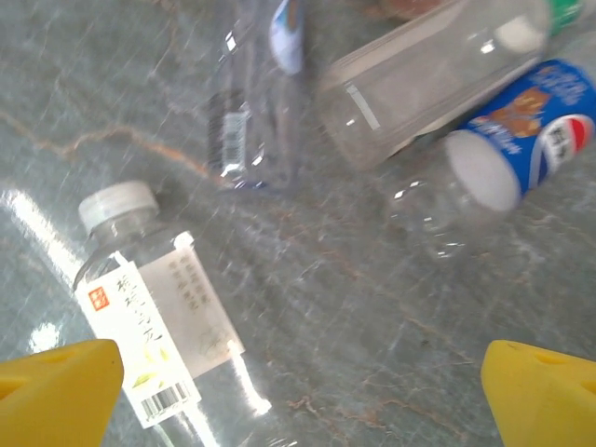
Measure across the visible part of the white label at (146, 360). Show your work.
Actual span ≈ 8.0 cm
Opposite edges: (103, 276), (174, 414)
Apparent span = √((174 − 103)² + (414 − 276)²) = 155 px
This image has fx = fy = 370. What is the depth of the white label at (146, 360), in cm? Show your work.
Distance from the camera = focal length × actual span ÷ apparent span = 370 × 8.0 ÷ 155 = 19.1 cm
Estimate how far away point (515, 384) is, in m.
0.081
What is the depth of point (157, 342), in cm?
18.7
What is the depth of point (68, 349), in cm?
8.4
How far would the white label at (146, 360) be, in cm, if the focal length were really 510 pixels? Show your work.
Distance from the camera = focal length × actual span ÷ apparent span = 510 × 8.0 ÷ 155 = 26.3 cm
